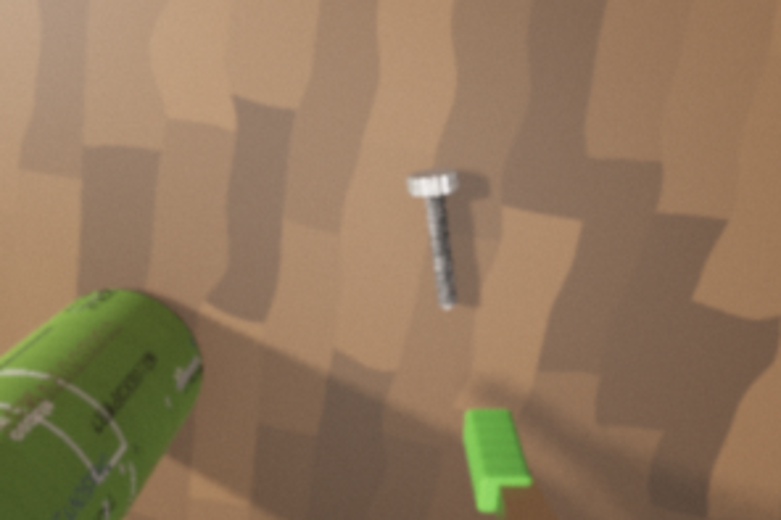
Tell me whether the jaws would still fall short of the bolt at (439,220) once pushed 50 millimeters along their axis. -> Yes
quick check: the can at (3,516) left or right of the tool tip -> Left
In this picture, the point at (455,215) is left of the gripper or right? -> Right
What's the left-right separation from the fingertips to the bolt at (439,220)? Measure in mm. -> 50 millimeters to the right
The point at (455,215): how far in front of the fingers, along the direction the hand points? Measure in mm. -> 96 millimeters
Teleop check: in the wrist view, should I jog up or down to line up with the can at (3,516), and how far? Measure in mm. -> 23 millimeters down
